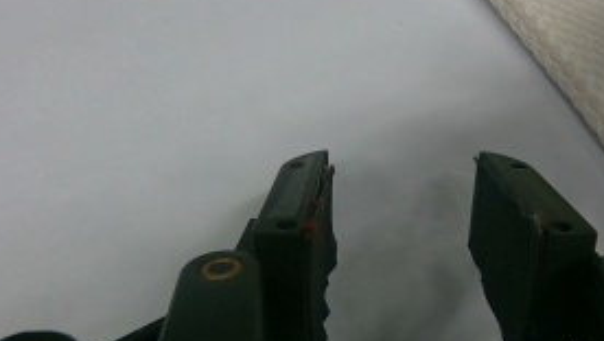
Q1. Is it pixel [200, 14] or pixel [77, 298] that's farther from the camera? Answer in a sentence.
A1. Of the two, pixel [200, 14] and pixel [77, 298], the farther is pixel [200, 14].

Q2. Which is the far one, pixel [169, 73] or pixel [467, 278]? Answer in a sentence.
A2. Of pixel [169, 73] and pixel [467, 278], the one farther from the camera is pixel [169, 73].

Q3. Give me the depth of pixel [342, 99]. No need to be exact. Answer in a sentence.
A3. The range from the camera to pixel [342, 99] is 14cm.

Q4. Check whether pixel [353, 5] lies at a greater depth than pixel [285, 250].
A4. yes

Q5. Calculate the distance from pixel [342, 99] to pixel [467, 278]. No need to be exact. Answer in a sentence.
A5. The 3D distance between pixel [342, 99] and pixel [467, 278] comes to 6cm.

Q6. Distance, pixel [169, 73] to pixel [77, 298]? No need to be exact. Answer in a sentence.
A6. The distance separating pixel [169, 73] and pixel [77, 298] is roughly 7cm.

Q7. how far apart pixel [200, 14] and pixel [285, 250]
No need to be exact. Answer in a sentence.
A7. Measured in 3D, the distance from pixel [200, 14] to pixel [285, 250] is 12cm.

